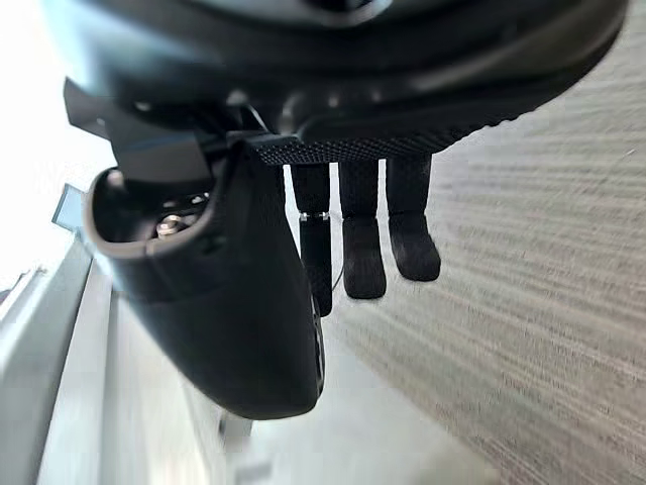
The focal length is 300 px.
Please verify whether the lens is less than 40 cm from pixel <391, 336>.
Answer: No.
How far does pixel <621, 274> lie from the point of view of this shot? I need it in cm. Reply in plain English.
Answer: Pixel <621, 274> sits 46.9 cm from the camera.
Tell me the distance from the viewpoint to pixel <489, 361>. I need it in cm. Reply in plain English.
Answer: The estimated depth of pixel <489, 361> from the camera is 57.6 cm.
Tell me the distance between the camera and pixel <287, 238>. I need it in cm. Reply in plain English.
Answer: Measured from the camera, pixel <287, 238> is 6.9 cm away.
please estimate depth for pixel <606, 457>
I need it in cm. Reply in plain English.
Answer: Pixel <606, 457> sits 41.9 cm from the camera.
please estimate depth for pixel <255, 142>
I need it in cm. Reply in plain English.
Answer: The camera depth at pixel <255, 142> is 6.4 cm.
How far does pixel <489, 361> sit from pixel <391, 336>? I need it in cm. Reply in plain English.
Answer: Measured in 3D, the distance from pixel <391, 336> to pixel <489, 361> is 23.6 cm.
